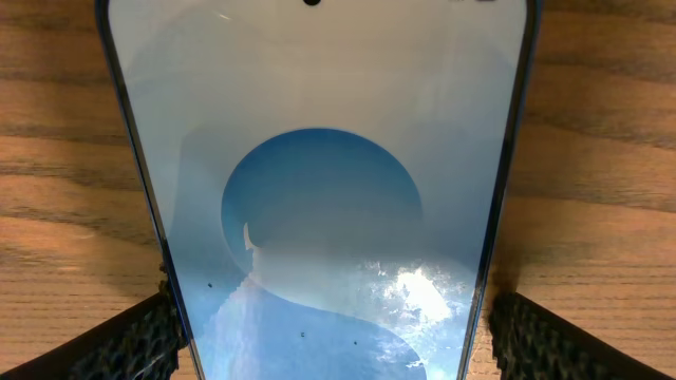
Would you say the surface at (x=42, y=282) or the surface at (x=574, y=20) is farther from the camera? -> The surface at (x=42, y=282) is deeper.
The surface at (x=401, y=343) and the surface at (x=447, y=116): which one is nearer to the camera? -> The surface at (x=447, y=116) is closer.
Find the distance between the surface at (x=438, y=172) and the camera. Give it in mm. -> It's roughly 69 millimeters from the lens.
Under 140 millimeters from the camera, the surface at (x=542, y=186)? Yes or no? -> Yes
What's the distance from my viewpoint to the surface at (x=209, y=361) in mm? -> 93 millimeters or so.
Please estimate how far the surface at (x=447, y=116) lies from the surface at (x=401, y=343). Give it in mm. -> 59 millimeters or so.
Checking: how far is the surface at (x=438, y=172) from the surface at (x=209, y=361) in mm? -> About 79 millimeters, straight-line.
